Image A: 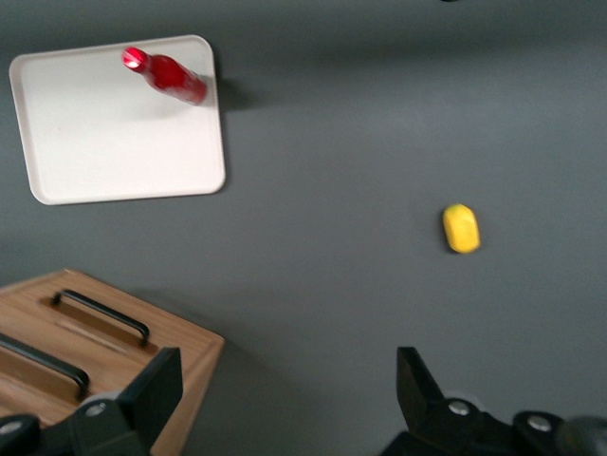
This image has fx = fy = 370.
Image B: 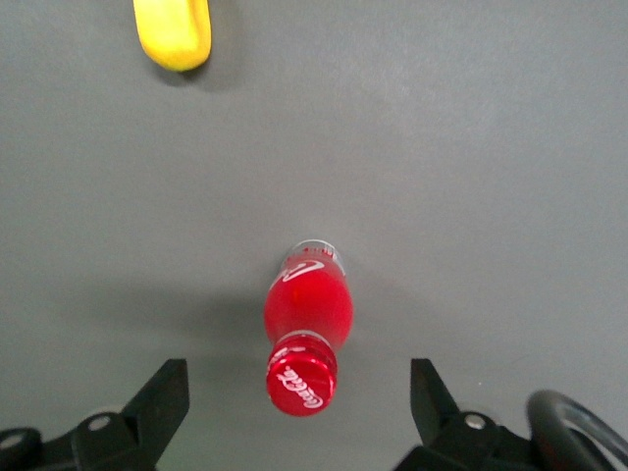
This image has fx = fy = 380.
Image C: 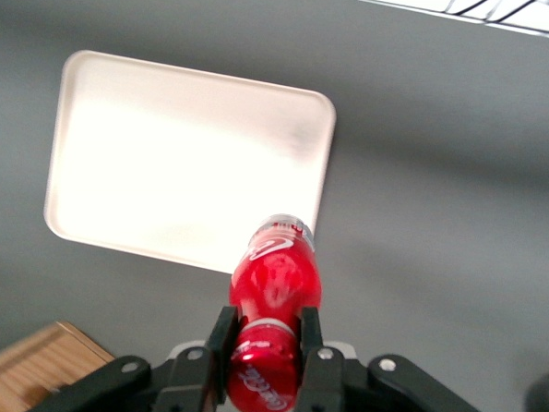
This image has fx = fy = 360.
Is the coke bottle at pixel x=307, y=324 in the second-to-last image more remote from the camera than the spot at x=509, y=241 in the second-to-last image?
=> no
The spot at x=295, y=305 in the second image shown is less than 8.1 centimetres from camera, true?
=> no
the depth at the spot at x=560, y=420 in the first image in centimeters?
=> 8.9 centimetres
